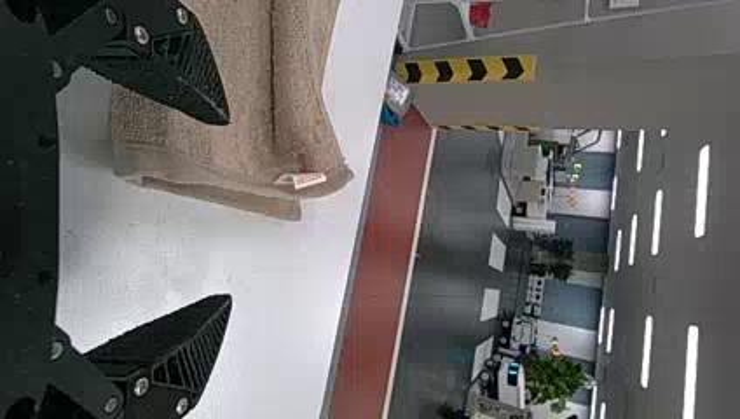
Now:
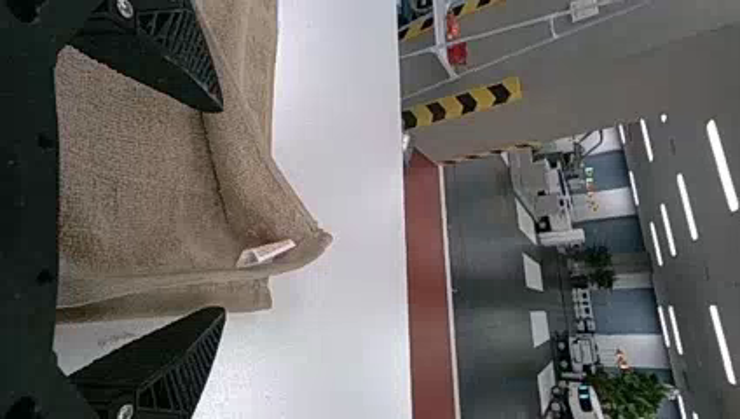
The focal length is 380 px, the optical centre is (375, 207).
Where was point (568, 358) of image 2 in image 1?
[508, 336]
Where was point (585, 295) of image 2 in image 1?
[540, 283]
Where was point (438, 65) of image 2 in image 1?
[458, 21]
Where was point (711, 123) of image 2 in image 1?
[705, 148]
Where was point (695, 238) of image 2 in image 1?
[655, 252]
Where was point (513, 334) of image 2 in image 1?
[464, 305]
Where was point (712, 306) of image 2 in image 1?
[649, 317]
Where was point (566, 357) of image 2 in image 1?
[507, 334]
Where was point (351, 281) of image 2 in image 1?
[278, 251]
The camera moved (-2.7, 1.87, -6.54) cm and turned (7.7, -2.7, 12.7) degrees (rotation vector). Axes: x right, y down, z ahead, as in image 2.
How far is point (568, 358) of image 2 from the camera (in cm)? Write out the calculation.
Match in image 1: (508, 336)
Lens distortion: small
Without the rotation = (508, 336) rotated by (-7.7, 2.7, -12.7) degrees = (569, 361)
Shift in y = 361 - 358 = 3 px, too small to triangulate
Depth by eye ~ 820.7 cm
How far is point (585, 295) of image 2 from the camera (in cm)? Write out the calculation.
Match in image 1: (540, 283)
Lens distortion: small
Without the rotation = (540, 283) rotated by (-7.7, 2.7, -12.7) degrees = (586, 297)
Shift in y = 297 - 295 = 2 px, too small to triangulate
Depth by eye ~ 1365.0 cm
